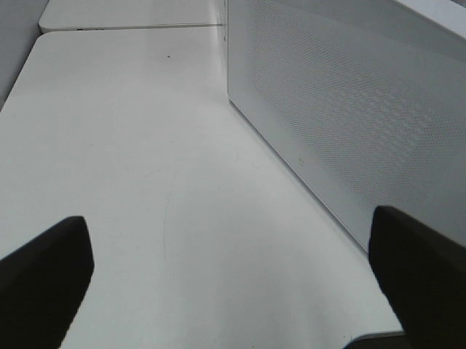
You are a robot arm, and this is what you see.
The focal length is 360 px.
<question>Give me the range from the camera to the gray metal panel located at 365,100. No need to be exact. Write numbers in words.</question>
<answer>three hundred seven millimetres</answer>
